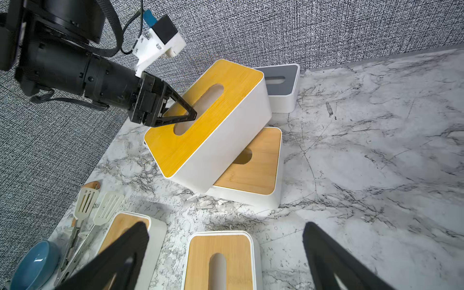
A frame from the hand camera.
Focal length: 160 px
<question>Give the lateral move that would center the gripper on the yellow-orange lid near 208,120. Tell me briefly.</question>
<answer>My estimate is 29 millimetres to the left.</answer>
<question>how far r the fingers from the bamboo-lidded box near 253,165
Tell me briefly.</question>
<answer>209 millimetres.</answer>
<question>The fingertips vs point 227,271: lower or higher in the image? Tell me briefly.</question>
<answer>In the image, the fingertips appear higher than point 227,271.</answer>
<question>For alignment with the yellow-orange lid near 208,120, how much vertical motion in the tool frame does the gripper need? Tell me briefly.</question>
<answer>I'd say 4 millimetres up.</answer>
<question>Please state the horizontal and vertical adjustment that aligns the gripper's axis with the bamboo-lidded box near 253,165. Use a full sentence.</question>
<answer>The gripper should go 48 millimetres to the right and 83 millimetres down.</answer>
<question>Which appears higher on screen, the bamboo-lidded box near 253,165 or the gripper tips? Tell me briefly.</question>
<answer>The bamboo-lidded box near 253,165 is higher in the image.</answer>
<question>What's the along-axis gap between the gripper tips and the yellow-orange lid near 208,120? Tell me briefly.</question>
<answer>171 millimetres along the approach axis.</answer>
